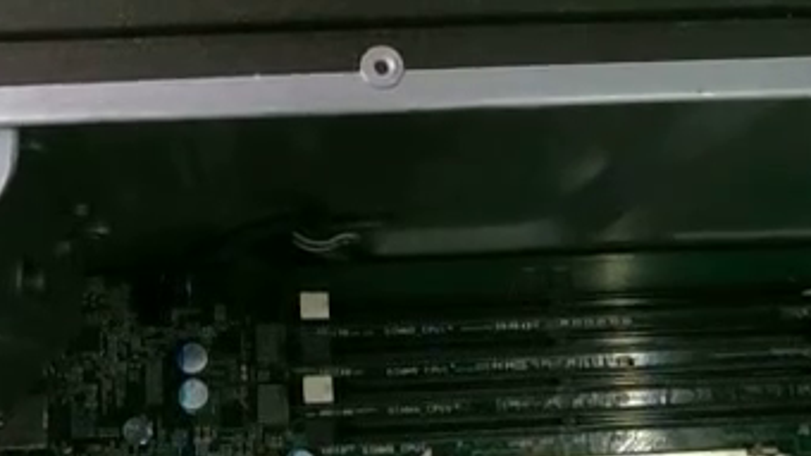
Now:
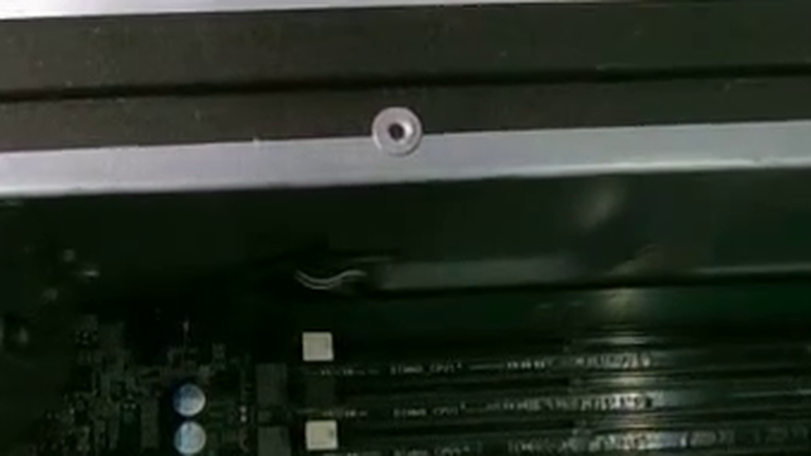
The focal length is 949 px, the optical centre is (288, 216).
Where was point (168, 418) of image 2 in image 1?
[172, 376]
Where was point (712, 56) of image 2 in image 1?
[662, 1]
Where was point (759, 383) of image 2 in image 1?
[736, 343]
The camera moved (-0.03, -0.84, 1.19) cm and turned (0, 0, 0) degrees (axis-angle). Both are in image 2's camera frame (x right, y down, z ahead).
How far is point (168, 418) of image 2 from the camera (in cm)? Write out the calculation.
Same point in image 1: (172, 376)
Lens distortion: small
Corrected for the turn = (172, 376) rotated by (0, 0, 0) degrees = (172, 376)
Shift in y = 376 - 418 = -42 px
Pixels from centre = 376 - 216 = 160 px
Depth = (focal length * move down - pixels from centre * move ahead) / shift = (949 * (-0.84) - 160 * 1.19) / (-42) = (-797.16 - 190.4) / (-42) = -987.56 / (-42) = 23.5 cm
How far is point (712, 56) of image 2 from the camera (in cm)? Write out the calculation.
Same point in image 1: (662, 1)
Lens distortion: small
Corrected for the turn = (662, 1) rotated by (0, 0, 0) degrees = (662, 1)
Shift in y = 1 - 56 = -55 px
Pixels from centre = 1 - 216 = -215 px
Depth = (focal length * move down - pixels from centre * move ahead) / shift = (949 * (-0.84) - (-215) * 1.19) / (-55) = (-797.16 - (-255.85)) / (-55) = -541.31 / (-55) = 9.8 cm
